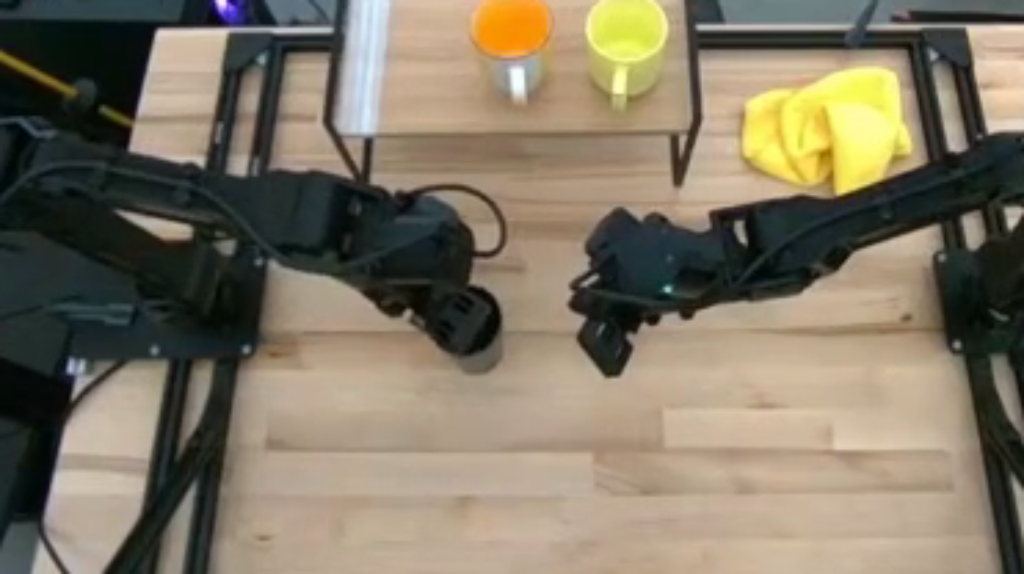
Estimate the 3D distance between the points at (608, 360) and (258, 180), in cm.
33.8
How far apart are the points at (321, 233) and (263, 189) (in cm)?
5.8
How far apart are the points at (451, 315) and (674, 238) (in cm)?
23.9
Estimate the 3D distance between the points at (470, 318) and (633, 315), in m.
0.156
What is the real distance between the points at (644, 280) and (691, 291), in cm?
4.7
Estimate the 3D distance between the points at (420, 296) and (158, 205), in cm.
25.5
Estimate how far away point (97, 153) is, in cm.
66.7
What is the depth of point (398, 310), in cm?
83.7
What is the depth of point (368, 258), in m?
0.725
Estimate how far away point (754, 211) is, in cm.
75.4
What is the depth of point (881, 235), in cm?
71.8
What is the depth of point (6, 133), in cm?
69.4
